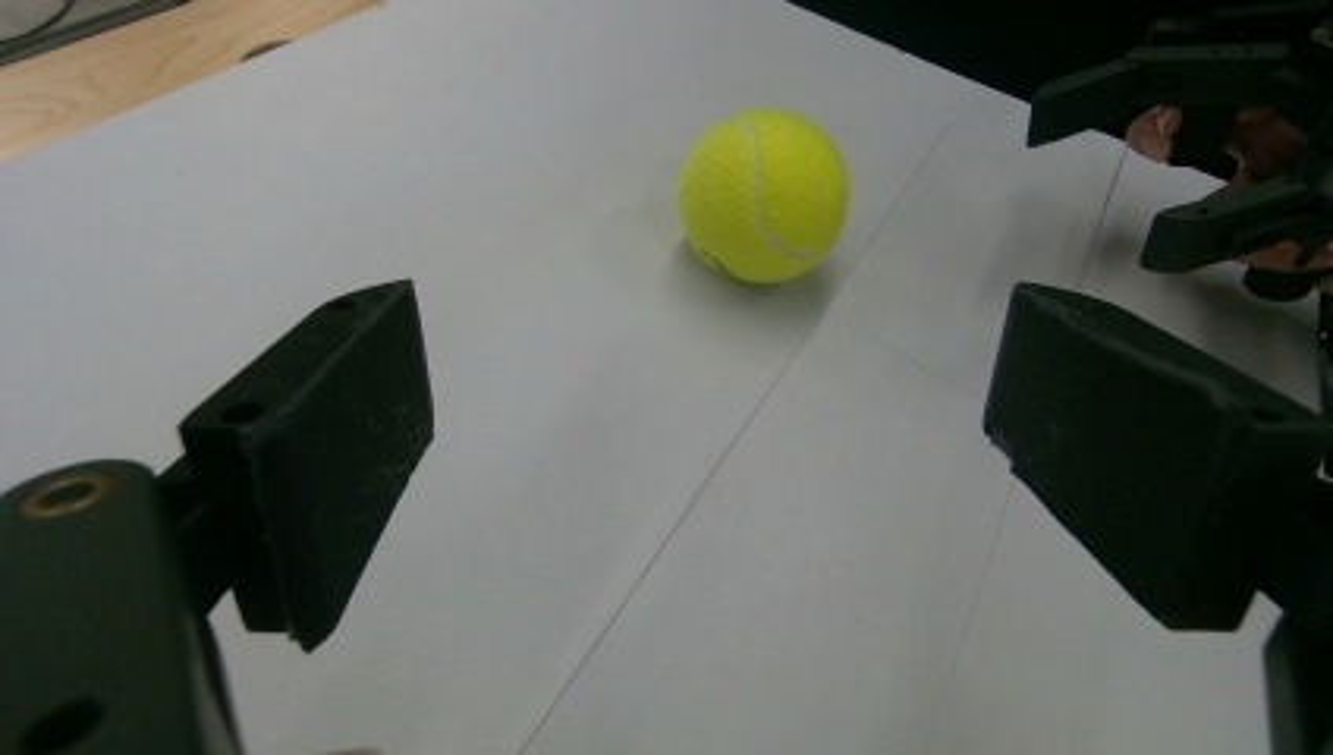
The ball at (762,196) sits 0.243m from the camera.
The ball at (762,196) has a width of 0.064m.
